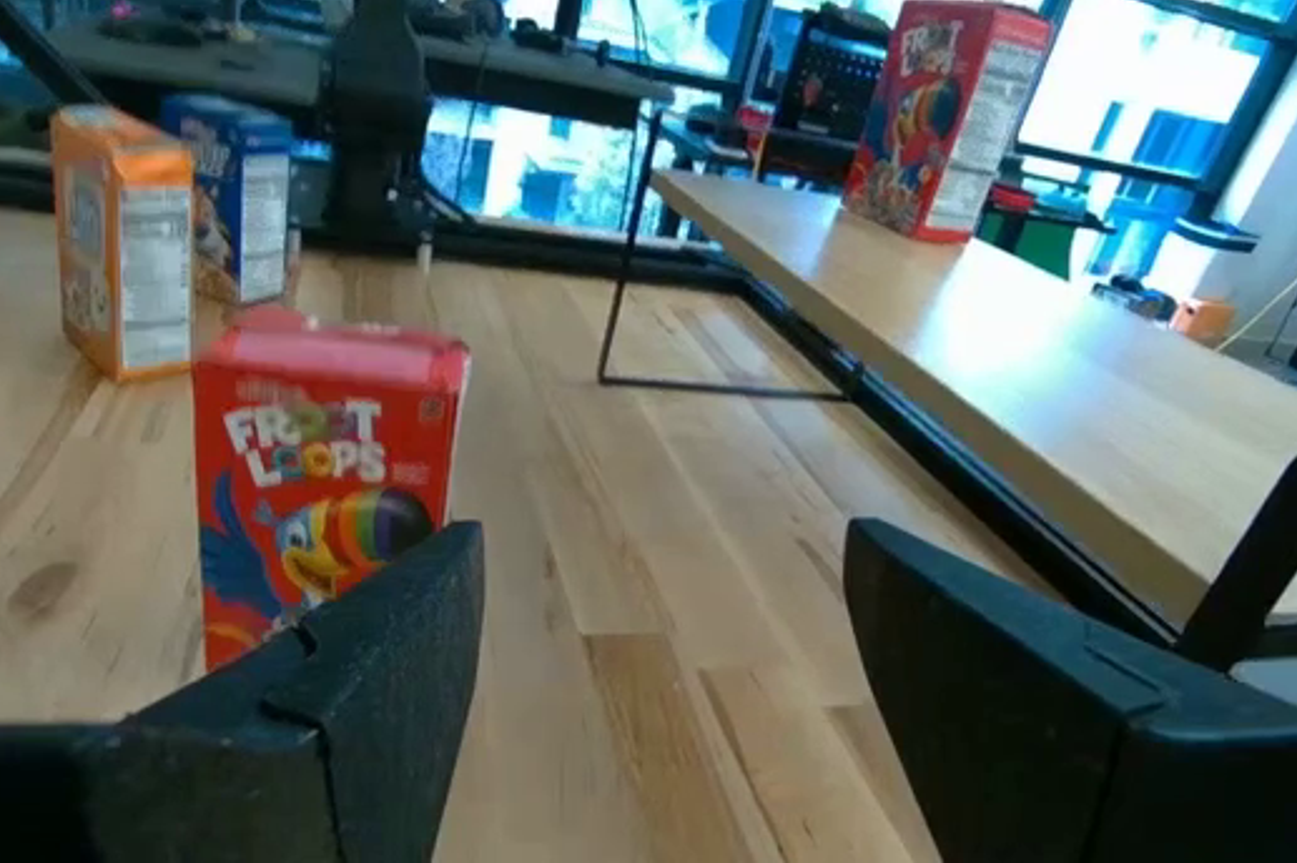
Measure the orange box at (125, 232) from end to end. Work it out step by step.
True size ≈ 13.5 cm
Edge pixels: (119, 114), (133, 377)
Size in the image = sqrt((133 - 119)^2 + (377 - 114)^2) = 263 px
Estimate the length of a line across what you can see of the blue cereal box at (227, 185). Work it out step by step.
True size ≈ 12.9 cm
Edge pixels: (227, 99), (227, 299)
Size in the image = 299 - 99 = 200 px
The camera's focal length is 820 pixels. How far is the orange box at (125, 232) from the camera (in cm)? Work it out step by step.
Distance from the camera = focal length * true size / size in the image = 820 * 13.5 / 263 = 42.1 cm
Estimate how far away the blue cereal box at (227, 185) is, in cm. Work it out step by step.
Distance from the camera = focal length * true size / size in the image = 820 * 12.9 / 200 = 52.9 cm
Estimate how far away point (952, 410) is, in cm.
24.0
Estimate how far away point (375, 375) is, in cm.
22.9
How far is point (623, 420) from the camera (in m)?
0.515
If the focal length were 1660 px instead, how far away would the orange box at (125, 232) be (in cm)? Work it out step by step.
Distance from the camera = focal length * true size / size in the image = 1660 * 13.5 / 263 = 85.2 cm
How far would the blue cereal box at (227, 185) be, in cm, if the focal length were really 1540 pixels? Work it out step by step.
Distance from the camera = focal length * true size / size in the image = 1540 * 12.9 / 200 = 99.3 cm
